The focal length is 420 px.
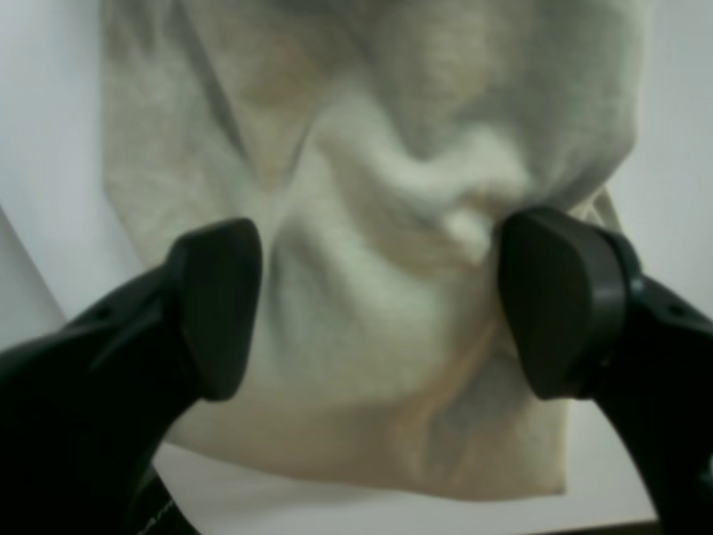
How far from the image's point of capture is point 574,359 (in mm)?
71

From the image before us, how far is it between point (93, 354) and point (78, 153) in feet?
0.507

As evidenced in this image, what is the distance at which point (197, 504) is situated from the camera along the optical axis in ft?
0.701

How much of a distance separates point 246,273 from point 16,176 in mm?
165

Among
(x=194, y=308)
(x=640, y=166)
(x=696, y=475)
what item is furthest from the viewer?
(x=640, y=166)

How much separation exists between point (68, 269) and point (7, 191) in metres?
0.045

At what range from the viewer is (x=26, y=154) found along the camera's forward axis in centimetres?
19.7

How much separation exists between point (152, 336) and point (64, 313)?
17.0cm

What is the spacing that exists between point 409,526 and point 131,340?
14.9 centimetres

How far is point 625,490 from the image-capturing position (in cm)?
13.7

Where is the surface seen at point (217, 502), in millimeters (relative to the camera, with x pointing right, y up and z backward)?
(-66, -113, -209)

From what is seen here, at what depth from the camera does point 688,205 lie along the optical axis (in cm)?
11.2

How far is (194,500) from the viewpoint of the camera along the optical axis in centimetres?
21.3

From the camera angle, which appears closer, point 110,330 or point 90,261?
point 110,330

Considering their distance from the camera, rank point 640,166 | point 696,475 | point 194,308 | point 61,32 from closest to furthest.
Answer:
point 696,475 < point 194,308 < point 640,166 < point 61,32

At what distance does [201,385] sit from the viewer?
85mm

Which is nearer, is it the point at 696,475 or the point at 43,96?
the point at 696,475

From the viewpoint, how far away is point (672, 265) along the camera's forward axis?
117 millimetres

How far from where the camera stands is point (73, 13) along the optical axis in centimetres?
17.3

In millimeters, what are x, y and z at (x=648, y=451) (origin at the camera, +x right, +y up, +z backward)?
(50, -32, -68)

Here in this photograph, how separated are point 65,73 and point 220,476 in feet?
0.600

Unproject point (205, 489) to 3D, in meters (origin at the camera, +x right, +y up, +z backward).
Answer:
(-0.072, -0.107, -0.209)

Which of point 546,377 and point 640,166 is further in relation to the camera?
point 640,166
